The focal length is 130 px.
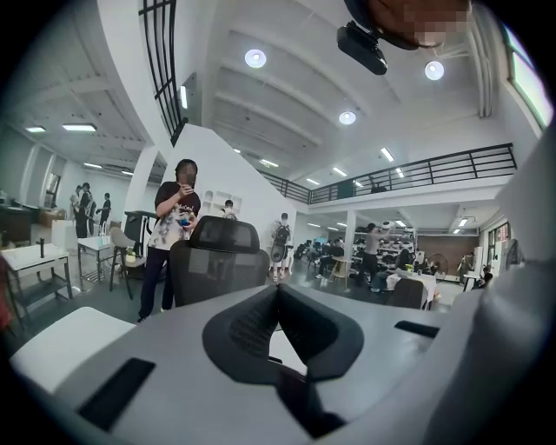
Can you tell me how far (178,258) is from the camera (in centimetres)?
51.5

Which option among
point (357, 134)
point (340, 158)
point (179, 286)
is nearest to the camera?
point (179, 286)

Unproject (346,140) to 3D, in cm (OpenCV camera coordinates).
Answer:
(303.8, -340.2, 485.9)

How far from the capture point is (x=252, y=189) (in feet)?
11.880

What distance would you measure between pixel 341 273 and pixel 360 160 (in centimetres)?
478.5

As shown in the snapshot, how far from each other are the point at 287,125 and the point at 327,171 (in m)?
2.850

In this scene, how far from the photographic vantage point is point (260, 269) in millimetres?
713

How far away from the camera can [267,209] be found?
3.816 m

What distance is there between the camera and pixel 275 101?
4.184 metres

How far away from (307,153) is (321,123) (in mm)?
1686

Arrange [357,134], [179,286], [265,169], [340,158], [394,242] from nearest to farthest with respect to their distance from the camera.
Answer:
[179,286], [394,242], [357,134], [340,158], [265,169]

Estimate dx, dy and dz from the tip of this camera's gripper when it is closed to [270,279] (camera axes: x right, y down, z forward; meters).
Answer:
(-0.157, 1.468, 2.964)

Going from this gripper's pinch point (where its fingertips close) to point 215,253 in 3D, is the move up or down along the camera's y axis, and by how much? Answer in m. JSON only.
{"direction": "down", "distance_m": 0.123}

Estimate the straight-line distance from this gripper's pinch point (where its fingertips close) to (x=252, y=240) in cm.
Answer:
60.9

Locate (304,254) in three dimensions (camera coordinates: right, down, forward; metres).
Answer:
(1.251, 1.625, 5.714)

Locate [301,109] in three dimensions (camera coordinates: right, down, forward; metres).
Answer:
(1.030, -4.417, 4.418)

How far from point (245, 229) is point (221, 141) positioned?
3.737 m

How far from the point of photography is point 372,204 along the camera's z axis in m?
3.556

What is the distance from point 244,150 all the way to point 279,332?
25.092 ft

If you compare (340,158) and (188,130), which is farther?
(340,158)

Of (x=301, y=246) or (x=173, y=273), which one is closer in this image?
(x=173, y=273)

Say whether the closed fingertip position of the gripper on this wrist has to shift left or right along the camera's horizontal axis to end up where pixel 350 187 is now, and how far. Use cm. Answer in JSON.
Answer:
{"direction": "right", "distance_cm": 280.5}

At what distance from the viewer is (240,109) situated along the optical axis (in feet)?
14.795

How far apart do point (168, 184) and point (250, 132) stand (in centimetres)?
597.4

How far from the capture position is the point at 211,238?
604 mm

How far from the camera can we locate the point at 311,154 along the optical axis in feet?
20.225

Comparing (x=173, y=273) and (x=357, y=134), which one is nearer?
(x=173, y=273)
